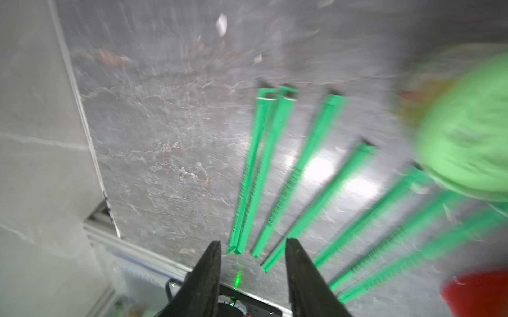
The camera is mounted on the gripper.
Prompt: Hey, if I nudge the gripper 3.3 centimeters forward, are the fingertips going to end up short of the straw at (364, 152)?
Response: yes

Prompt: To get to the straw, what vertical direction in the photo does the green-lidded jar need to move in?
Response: down

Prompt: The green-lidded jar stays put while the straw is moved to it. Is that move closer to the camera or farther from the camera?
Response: closer

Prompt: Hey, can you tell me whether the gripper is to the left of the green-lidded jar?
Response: yes

